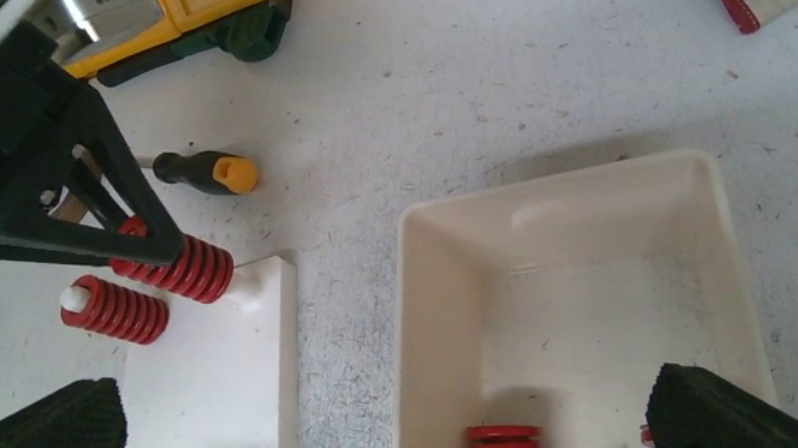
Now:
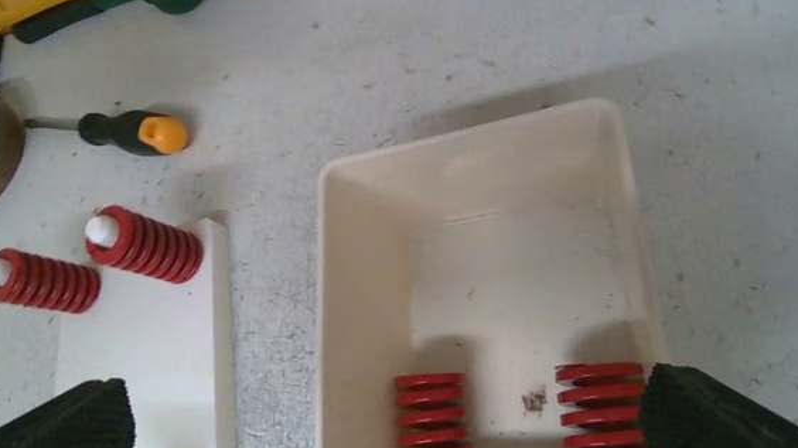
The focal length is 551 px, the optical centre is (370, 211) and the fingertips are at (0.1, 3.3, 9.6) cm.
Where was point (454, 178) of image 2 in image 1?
[533, 225]
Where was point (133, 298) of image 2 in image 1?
[200, 332]
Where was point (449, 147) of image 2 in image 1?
[533, 191]
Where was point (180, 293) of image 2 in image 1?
[247, 329]
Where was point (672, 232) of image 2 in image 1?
[765, 290]
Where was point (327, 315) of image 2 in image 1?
[404, 359]
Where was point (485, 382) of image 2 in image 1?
[562, 438]
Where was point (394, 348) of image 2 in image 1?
[465, 397]
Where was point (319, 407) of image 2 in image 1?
out of view
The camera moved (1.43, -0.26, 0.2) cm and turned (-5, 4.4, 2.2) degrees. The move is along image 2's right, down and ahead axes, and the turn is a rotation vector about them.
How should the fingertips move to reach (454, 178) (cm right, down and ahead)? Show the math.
Same point in image 1: (533, 225)
Lens distortion: small
With the camera's turn undone = (533, 225) rotated by (5, -4.4, -2.2) degrees = (488, 172)
Shift in x = 488 - 454 = 34 px
Pixels from centre = 488 - 370 = 118 px
Depth = (focal length × move right - pixels from centre × move ahead) / shift = (551 × 1.43 - 118 × 0.2) / 34 = (787.93 - 23.6) / 34 = 764.33 / 34 = 22.5 cm
Right of the camera = (x - centre x) × depth / focal length = (454 - 370) × 22.5 / 551 = 3.4 cm
Down from the camera = (y - centre y) × depth / focal length = (178 - 211) × 22.5 / 551 = -1.3 cm
From the fingertips = (right, down, depth) - fingertips = (3.4, -1.3, 22.5) - (0.1, 3.3, 9.6) = (3.3, -4.6, 12.9) cm
Between the fingers? no
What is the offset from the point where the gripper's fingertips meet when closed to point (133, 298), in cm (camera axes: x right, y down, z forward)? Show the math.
Same point in image 1: (200, 332)
Lens distortion: small
With the camera's turn undone = (200, 332) rotated by (5, -4.4, -2.2) degrees = (160, 292)
Shift in x = 160 - 133 = 27 px
Pixels from centre = 160 - 370 = -210 px
Depth = (focal length × move right - pixels from centre × move ahead) / shift = (551 × 1.43 - (-210) × 0.2) / 27 = (787.93 - (-42)) / 27 = 829.93 / 27 = 30.7 cm
Right of the camera = (x - centre x) × depth / focal length = (133 - 370) × 30.7 / 551 = -13.2 cm
Down from the camera = (y - centre y) × depth / focal length = (298 - 211) × 30.7 / 551 = 4.8 cm
From the fingertips = (right, down, depth) - fingertips = (-13.2, 4.8, 30.7) - (0.1, 3.3, 9.6) = (-13.3, 1.5, 21.1) cm
Between the fingers? no
